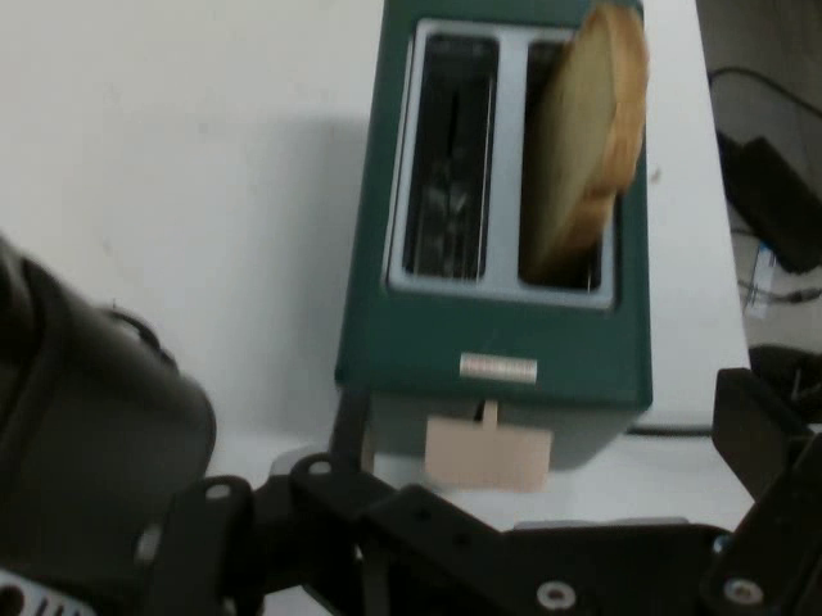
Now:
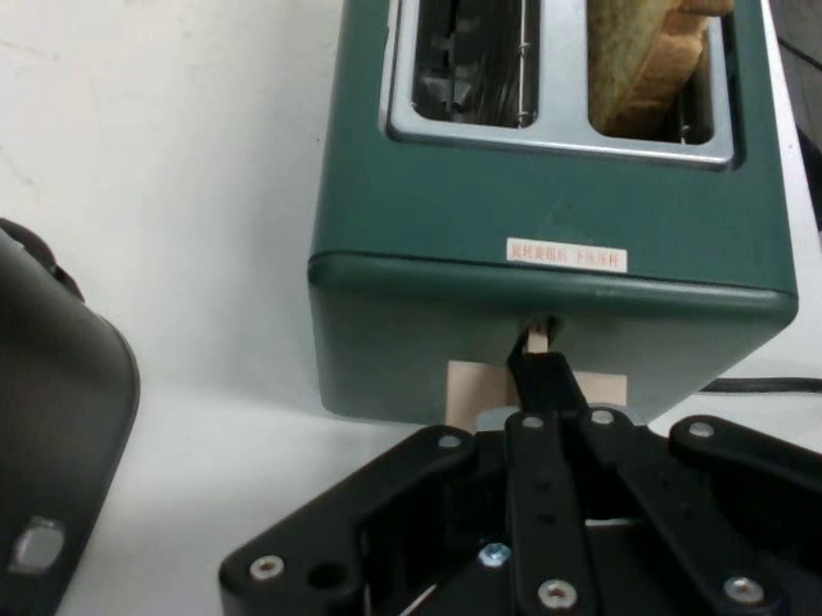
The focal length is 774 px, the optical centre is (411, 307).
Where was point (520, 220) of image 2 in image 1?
[470, 344]
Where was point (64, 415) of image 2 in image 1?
[168, 456]
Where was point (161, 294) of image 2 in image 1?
[230, 359]
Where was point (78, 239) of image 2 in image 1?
[170, 316]
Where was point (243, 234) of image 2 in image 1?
[292, 311]
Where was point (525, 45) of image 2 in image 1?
[483, 216]
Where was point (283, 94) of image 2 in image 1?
[324, 199]
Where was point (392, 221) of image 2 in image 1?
[387, 345]
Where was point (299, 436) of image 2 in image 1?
hidden
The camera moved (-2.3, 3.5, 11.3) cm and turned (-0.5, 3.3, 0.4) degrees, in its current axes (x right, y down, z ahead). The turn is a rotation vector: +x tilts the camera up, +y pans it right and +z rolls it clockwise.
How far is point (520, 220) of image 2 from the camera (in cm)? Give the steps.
In image 1: (470, 344)
Lens distortion: small
With the camera's turn undone = (470, 344) rotated by (0.5, -3.3, -0.4) degrees = (426, 337)
Parallax in y = 337 - 220 = 117 px
Pixels from centre = 337 - 307 = 30 px
Depth = (focal length * move down - pixels from centre * move ahead) / parallax = (774 * 3.5 - 30 * 11.3) / 117 = (2709 - 339) / 117 = 2370 / 117 = 20.3 cm
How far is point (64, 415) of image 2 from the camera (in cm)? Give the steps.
In image 1: (168, 456)
Lens distortion: small
With the camera's turn undone = (168, 456) rotated by (0.5, -3.3, -0.4) degrees = (120, 454)
Parallax in x = 120 - 64 = 56 px
Pixels from centre = 120 - 411 = -291 px
Depth = (focal length * move right - pixels from centre * move ahead) / parallax = (774 * (-2.3) - (-291) * 11.3) / 56 = (-1780.2 - (-3288.3)) / 56 = 1508.1 / 56 = 26.9 cm
